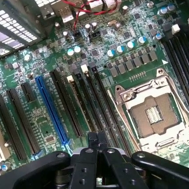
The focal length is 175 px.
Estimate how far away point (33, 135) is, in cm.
22.5
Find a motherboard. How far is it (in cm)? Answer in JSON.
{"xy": [25, 72], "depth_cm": 22.8}
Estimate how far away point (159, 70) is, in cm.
21.7
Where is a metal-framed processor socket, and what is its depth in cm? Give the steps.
Position in the image: (151, 115)
Endpoints: (144, 82), (167, 145)
Apparent size = sqrt((167 - 144)**2 + (145 - 82)**2) = 67 px
Physical size ~ 8.3 cm
Distance = focal length * physical size / apparent size = 175 * 8.3 / 67 = 21.7 cm
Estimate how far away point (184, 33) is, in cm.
20.6
